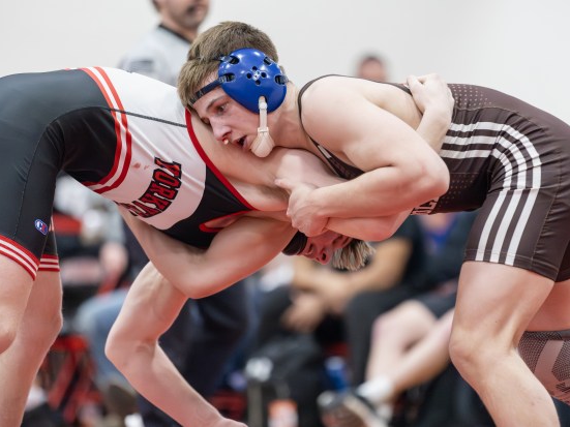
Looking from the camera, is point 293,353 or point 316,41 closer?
point 293,353

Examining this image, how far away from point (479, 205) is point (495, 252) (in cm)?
67

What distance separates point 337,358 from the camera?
12.6m

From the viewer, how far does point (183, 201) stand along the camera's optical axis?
20.9 feet

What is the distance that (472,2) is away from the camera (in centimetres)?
1562

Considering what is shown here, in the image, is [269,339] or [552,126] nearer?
[552,126]

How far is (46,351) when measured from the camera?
7.00 meters

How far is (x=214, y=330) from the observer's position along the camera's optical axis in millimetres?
9321

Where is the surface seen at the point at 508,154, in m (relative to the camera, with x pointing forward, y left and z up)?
(6.15, -0.70, 0.18)

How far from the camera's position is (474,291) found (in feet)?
19.4

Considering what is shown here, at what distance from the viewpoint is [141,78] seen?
21.1 feet

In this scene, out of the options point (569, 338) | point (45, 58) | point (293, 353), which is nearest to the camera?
point (569, 338)

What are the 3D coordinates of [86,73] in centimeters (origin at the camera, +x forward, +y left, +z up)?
(621, 63, 44)

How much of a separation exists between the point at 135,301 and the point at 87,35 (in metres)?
9.42

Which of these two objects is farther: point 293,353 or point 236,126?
point 293,353

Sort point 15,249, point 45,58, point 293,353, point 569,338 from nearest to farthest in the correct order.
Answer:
point 15,249, point 569,338, point 293,353, point 45,58

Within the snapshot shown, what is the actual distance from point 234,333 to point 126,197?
119 inches

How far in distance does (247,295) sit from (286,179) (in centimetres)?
354

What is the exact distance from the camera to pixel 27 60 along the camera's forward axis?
16.3 m

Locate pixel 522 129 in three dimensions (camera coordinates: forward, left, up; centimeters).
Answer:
(616, -74, 26)

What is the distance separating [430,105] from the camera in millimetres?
6132

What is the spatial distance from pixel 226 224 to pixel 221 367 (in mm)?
2979

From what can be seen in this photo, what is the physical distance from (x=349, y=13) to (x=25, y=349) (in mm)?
9859
